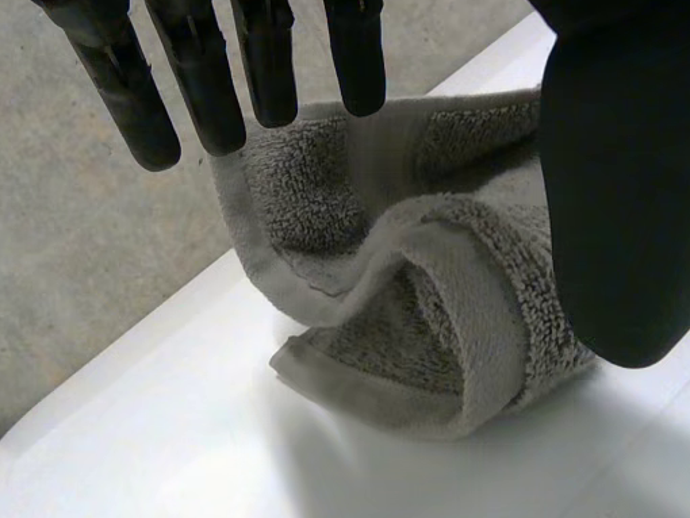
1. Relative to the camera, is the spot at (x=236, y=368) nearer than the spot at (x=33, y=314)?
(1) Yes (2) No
1
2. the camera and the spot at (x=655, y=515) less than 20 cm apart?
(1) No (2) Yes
2
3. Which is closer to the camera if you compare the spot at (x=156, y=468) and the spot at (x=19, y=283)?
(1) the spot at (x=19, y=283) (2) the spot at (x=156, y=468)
2
